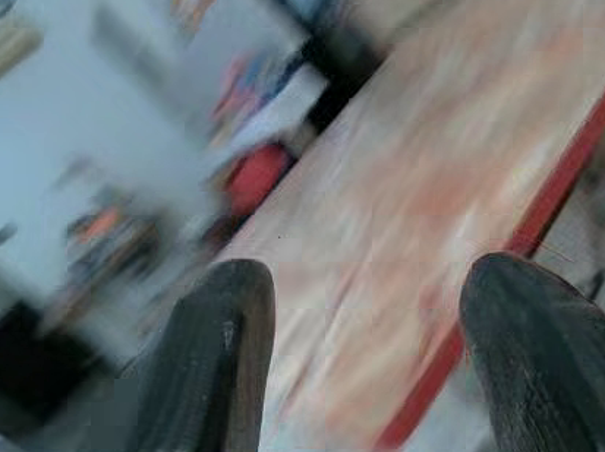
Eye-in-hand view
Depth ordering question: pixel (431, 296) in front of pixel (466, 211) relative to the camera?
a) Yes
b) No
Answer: a
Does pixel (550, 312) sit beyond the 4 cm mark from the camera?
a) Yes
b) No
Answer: a
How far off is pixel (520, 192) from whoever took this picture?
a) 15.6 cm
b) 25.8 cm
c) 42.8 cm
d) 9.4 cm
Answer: c
